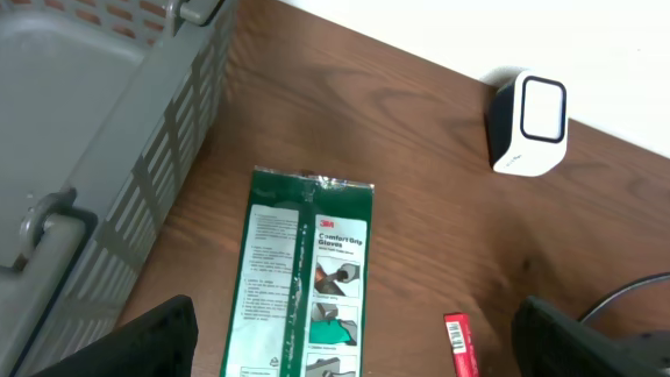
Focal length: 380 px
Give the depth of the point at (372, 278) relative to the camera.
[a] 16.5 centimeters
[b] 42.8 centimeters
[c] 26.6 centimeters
b
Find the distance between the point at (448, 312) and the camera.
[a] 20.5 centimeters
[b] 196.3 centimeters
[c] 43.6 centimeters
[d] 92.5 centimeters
c
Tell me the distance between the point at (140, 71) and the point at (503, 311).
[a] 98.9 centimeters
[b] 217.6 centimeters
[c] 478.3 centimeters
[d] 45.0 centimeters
d
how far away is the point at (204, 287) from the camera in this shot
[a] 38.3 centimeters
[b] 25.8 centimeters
a
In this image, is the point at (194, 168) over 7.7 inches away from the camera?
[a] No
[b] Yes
b
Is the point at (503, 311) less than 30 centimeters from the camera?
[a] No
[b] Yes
a
